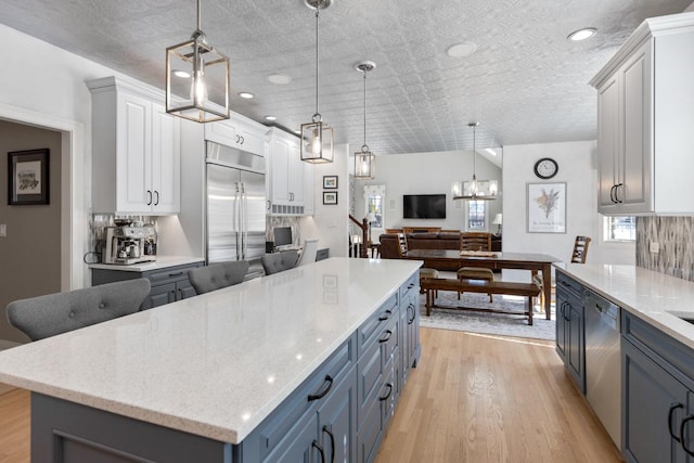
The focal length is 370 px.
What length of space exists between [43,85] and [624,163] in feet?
13.7

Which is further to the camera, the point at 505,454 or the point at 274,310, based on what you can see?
the point at 505,454

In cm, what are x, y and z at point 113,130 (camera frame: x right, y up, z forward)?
(-198, 85, 310)

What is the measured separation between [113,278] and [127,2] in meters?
2.09

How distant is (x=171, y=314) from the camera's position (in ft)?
4.74

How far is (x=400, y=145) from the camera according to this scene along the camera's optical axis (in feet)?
21.5

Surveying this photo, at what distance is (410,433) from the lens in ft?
7.06

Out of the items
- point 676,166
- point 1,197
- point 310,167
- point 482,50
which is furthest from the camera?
point 310,167

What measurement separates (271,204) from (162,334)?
13.0 ft

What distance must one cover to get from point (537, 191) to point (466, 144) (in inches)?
59.4

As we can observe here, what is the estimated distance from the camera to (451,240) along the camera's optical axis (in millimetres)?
8336

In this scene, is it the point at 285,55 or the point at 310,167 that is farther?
the point at 310,167

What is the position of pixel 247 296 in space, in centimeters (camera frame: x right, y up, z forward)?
(-48, -32, 178)

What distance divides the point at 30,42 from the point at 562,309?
4.49 m

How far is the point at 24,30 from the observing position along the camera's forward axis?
262 centimetres

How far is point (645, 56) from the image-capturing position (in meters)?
2.00

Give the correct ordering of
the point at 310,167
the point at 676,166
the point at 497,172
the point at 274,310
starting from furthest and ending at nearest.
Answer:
the point at 497,172, the point at 310,167, the point at 676,166, the point at 274,310

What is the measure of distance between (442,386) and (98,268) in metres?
3.02

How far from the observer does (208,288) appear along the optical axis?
6.85ft

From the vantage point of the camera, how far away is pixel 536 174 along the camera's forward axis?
21.4ft

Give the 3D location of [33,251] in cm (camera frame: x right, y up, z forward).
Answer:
(-280, -17, 326)

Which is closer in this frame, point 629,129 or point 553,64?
point 629,129

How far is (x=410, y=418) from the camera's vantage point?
7.60 feet
